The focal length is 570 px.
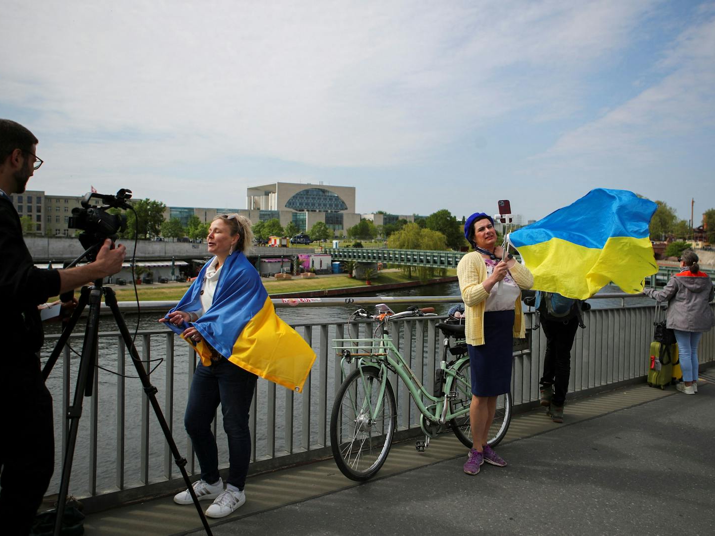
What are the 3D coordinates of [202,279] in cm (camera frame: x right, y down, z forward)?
(-93, 7, 341)

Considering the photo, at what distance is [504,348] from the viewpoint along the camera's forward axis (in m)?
3.98

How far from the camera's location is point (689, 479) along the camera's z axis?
391 cm

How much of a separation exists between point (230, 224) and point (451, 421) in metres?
2.24

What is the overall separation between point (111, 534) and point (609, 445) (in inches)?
145

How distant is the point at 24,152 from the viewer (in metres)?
2.27

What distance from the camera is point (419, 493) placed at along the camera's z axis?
3.59m

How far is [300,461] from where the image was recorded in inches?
159

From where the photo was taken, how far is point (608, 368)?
6.41m

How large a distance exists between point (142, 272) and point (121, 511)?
6632 cm

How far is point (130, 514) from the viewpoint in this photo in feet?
10.5

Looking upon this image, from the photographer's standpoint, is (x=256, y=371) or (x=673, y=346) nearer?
(x=256, y=371)

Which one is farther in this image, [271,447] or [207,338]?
[271,447]

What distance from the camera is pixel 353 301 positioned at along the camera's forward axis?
4285mm

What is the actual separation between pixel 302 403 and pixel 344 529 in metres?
1.02

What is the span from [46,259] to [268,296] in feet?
243

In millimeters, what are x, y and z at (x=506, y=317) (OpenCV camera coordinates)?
(1043, 346, 3962)

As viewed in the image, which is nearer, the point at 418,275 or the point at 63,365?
the point at 63,365

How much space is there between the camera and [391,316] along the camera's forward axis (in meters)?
3.91

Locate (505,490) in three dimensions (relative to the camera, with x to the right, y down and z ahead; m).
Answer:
(0.96, 1.45, 3.68)

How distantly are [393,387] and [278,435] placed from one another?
1040 centimetres

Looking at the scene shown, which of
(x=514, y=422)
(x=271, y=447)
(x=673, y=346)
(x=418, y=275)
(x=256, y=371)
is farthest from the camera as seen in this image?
(x=418, y=275)

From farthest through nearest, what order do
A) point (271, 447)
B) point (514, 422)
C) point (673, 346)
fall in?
point (673, 346), point (514, 422), point (271, 447)
